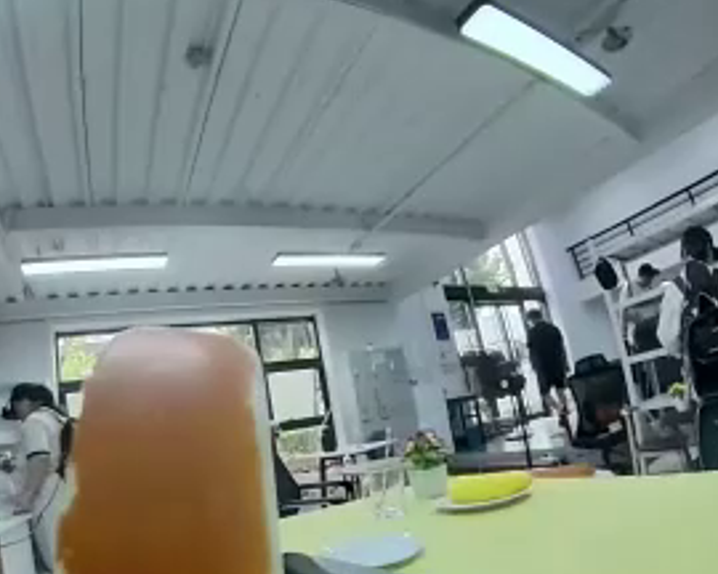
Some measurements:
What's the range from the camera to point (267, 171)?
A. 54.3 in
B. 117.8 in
B
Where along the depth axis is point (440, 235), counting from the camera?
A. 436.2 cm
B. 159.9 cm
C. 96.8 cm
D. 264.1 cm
A
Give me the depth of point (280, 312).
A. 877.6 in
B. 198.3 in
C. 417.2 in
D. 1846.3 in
B
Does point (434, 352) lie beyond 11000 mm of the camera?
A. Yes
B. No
B
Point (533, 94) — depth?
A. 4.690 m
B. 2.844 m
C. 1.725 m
B
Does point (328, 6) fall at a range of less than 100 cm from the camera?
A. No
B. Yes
A
